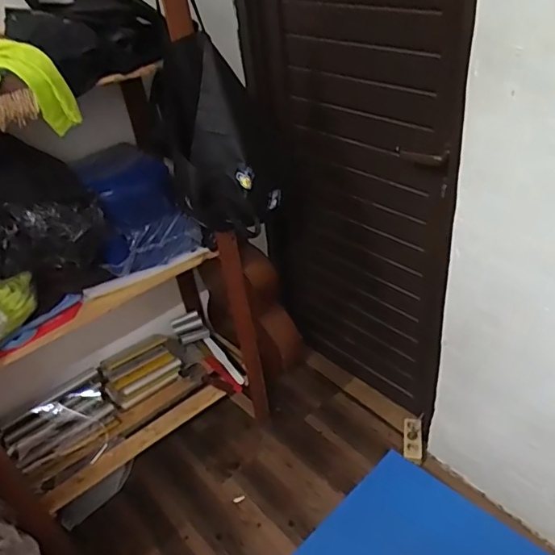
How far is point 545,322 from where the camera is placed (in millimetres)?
1266

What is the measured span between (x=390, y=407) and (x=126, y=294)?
110.6 centimetres

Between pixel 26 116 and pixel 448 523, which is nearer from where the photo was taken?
pixel 448 523

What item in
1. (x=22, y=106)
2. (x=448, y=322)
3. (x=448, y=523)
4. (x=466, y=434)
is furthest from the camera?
(x=466, y=434)

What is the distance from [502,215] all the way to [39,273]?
105.7 cm

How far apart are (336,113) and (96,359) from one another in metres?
1.09

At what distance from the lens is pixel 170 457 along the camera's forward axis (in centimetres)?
183.1

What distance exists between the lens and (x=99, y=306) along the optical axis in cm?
130.5

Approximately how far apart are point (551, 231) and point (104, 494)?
1.54 meters

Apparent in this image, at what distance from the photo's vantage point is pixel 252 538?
1630mm

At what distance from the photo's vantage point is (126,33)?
1171 millimetres

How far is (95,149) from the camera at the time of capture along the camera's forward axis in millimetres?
1420

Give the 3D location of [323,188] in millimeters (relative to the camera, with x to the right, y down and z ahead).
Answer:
(151, -289, 1720)

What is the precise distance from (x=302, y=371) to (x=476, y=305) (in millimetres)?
828

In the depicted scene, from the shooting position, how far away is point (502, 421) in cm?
150.9

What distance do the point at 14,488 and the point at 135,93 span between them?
1.12 meters

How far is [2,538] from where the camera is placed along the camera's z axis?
1.37m

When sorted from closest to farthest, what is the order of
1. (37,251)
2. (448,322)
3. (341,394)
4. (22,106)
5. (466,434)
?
1. (22,106)
2. (37,251)
3. (448,322)
4. (466,434)
5. (341,394)

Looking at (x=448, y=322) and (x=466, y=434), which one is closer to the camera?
(x=448, y=322)

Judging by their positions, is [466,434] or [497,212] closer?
[497,212]

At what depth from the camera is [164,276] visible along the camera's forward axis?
1389 millimetres

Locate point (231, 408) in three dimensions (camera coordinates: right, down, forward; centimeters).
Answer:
(-17.4, 49.2, 198.9)

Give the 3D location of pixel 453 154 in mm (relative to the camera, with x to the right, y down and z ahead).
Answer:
(396, -277, 1192)
